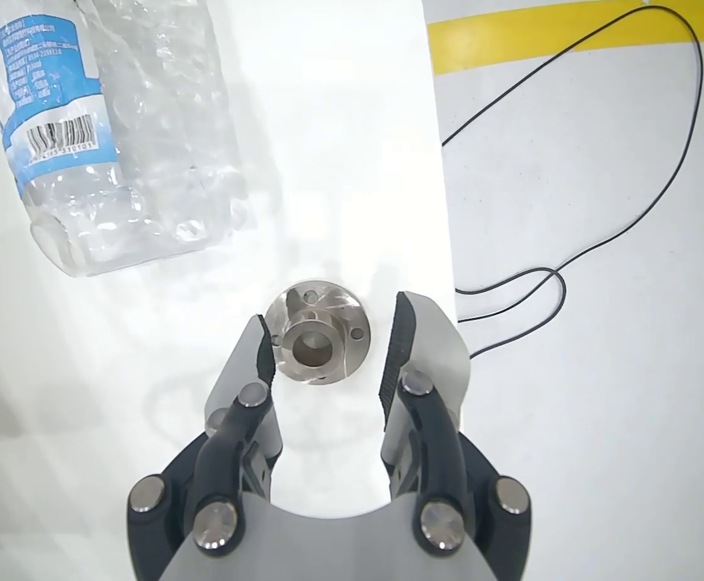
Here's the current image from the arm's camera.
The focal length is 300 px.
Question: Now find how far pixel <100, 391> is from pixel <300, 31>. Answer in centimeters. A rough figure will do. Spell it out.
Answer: Twenty-two centimetres.

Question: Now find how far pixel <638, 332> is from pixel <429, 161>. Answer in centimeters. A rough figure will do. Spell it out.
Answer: Ninety-one centimetres.

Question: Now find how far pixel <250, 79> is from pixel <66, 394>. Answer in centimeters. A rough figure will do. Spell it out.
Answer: Twenty-one centimetres.

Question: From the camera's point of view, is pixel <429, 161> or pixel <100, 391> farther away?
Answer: Pixel <100, 391>.

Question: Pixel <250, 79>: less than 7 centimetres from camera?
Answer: No.

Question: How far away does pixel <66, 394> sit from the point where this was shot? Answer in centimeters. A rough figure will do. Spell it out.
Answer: Eighteen centimetres.

